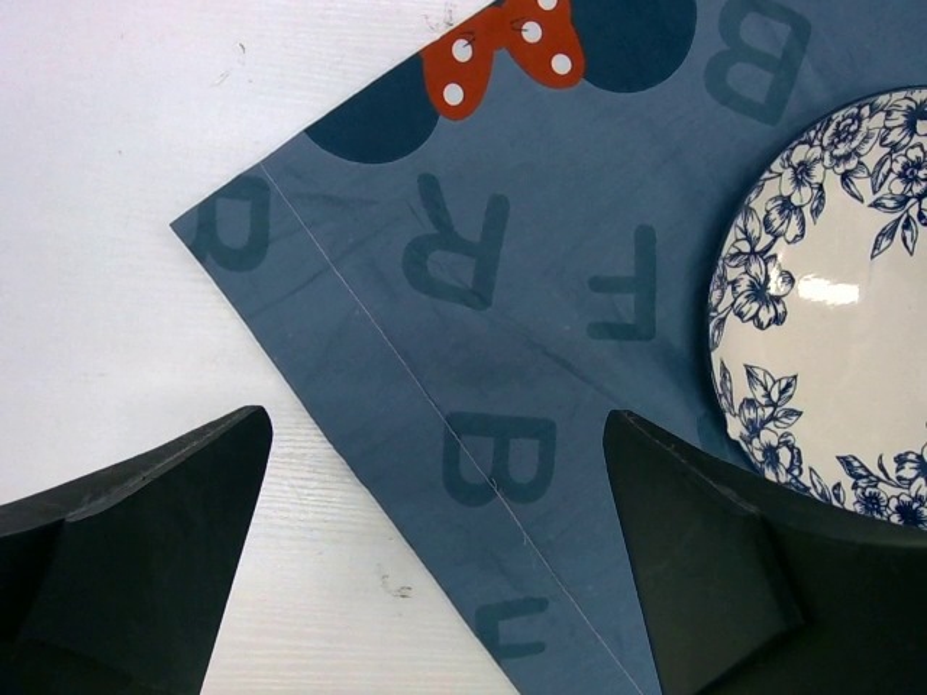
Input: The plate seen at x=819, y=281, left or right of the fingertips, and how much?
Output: 18.3 cm to the right.
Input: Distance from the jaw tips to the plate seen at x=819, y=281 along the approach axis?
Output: ~12.3 cm.
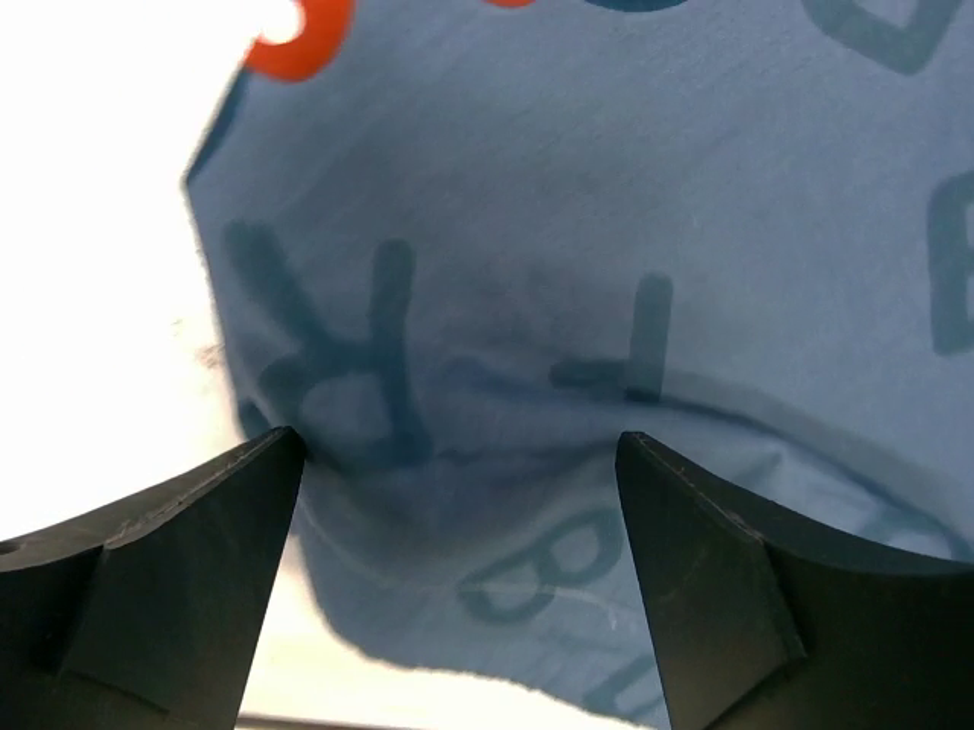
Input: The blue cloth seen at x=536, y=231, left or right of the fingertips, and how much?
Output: 1.9 cm to the right.
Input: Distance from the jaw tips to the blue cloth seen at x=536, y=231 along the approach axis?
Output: ~4.3 cm.
